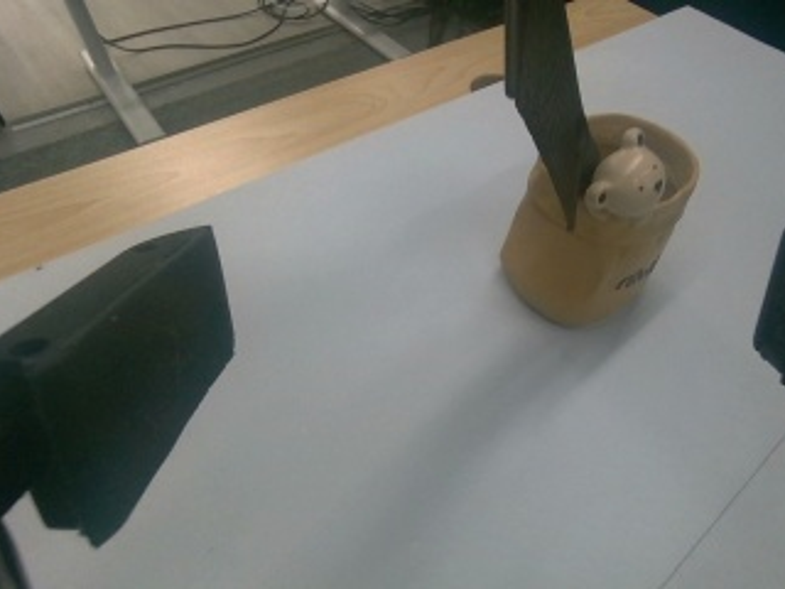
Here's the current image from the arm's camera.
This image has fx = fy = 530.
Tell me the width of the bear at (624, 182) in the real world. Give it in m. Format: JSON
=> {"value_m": 0.026}
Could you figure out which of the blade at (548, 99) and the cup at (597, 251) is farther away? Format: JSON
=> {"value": "cup"}
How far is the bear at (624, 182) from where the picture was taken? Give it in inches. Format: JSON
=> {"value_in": 7.9}
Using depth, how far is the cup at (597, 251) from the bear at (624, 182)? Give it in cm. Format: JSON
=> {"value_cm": 4.0}
